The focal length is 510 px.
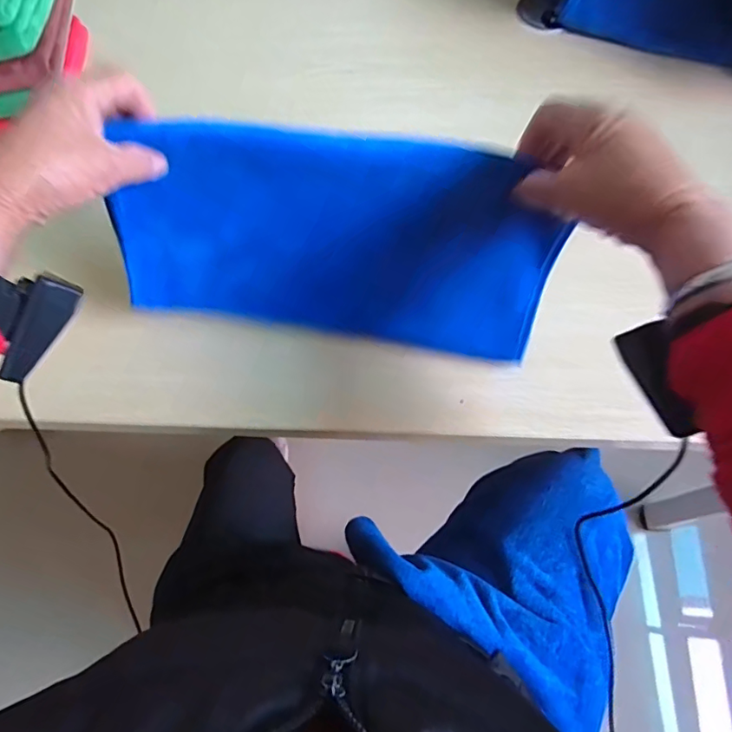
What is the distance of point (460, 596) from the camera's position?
477 millimetres

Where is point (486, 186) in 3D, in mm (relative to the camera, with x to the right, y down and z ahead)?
(86, -131, 404)

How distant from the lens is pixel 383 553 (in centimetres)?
52.2

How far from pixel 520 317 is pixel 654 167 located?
0.155m

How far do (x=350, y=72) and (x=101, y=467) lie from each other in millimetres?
595

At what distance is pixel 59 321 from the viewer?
1.026 ft

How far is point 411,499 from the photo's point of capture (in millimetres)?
822

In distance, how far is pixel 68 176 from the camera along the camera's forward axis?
0.964 feet

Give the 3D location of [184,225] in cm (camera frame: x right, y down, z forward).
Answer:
(-14.5, -10.9, 39.9)

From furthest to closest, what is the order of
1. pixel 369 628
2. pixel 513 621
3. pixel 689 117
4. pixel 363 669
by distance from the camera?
pixel 689 117 → pixel 513 621 → pixel 369 628 → pixel 363 669

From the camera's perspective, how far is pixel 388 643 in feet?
0.830

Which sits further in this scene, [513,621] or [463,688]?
[513,621]

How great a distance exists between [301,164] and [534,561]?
42.4cm

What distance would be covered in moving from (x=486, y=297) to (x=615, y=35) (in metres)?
0.421

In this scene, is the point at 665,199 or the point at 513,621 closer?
the point at 665,199

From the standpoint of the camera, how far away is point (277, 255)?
424mm

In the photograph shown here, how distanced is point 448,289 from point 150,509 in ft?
1.743

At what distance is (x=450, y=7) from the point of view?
69.3 cm

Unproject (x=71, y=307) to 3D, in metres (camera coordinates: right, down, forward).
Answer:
(-0.191, -0.037, 0.315)

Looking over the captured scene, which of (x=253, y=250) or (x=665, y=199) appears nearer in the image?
(x=665, y=199)

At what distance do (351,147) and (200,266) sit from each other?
0.153 meters

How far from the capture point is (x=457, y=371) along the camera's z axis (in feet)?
1.515

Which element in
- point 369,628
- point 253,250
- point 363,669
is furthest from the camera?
point 253,250
